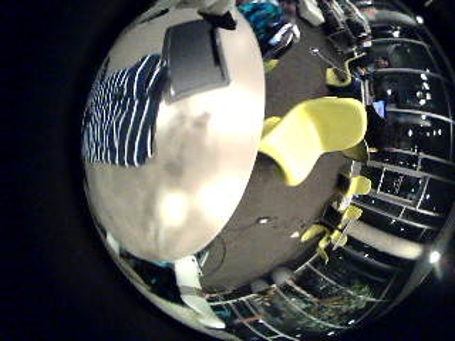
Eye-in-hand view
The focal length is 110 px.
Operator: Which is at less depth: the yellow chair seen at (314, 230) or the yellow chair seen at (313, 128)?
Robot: yellow chair seen at (313, 128)
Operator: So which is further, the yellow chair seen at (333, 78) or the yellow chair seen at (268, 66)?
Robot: yellow chair seen at (333, 78)
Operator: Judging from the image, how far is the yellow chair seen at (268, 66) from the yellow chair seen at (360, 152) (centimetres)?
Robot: 114.3
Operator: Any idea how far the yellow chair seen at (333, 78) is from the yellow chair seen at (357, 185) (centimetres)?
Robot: 241.0
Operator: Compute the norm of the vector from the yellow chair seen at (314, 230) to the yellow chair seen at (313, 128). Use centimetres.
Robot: 235.2
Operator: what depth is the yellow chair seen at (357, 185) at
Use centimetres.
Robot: 208.0
